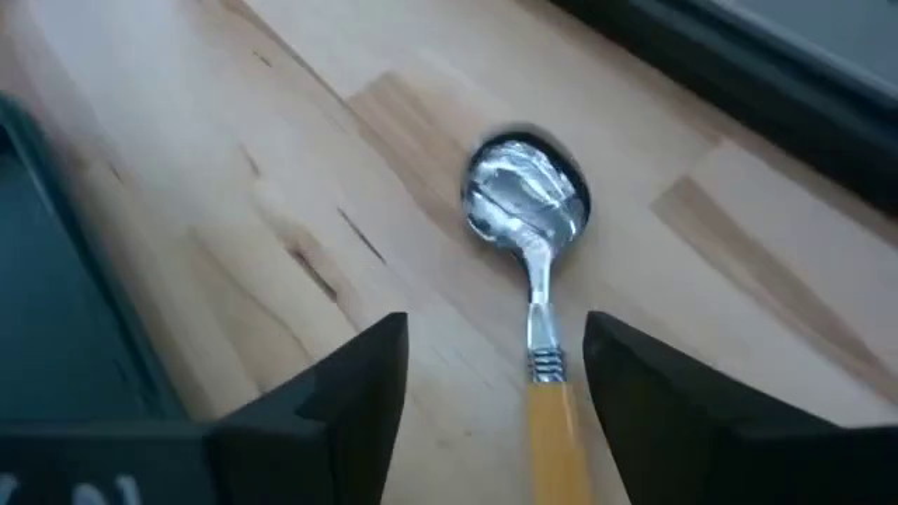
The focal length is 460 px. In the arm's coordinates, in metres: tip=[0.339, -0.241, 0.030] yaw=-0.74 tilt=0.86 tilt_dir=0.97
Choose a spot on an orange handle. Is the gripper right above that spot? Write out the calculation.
Orange handle: at (554, 421)
Spot straight below the gripper: (507, 379)
Offset right in the image ≈ 0.014 m
Offset up in the image ≈ -0.014 m
Image right, in the arm's axes = (cos(yaw), sin(yaw)) = (cos(-0.74), sin(-0.74)) = (0.738, -0.674)
Image up, in the arm's axes = (-sin(yaw), cos(yaw)) = (0.674, 0.738)
Move = offset right × image right + offset up × image up = 0.014 × (0.738, -0.674) + (-0.014) × (0.674, 0.738) = (0.001, -0.020) m
Goal = tip + move = (0.339, -0.241) + (0.001, -0.020) = (0.340, -0.261) m
Distance to move = √(0.001² + (-0.020)²) = 0.02002 m
Lined up (within 0.02 m)? 0.02002 ≥ 0.02, so no
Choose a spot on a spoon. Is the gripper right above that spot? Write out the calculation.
Spoon: at (528, 204)
Spot straight below the gripper: (507, 379)
Offset right in the image ≈ 0.011 m
Offset up in the image ≈ 0.058 m
Image right, in the arm's axes = (cos(yaw), sin(yaw)) = (cos(-0.74), sin(-0.74)) = (0.738, -0.674)
Image up, in the arm's axes = (-sin(yaw), cos(yaw)) = (0.674, 0.738)
Move = offset right × image right + offset up × image up = 0.011 × (0.738, -0.674) + 0.058 × (0.674, 0.738) = (0.047, 0.035) m
Goal = tip + move = (0.339, -0.241) + (0.047, 0.035) = (0.386, -0.206) m
Distance to move = √(0.047² + 0.035²) = 0.059 m
Lined up (within 0.02 m)? 0.059 ≥ 0.02, so no
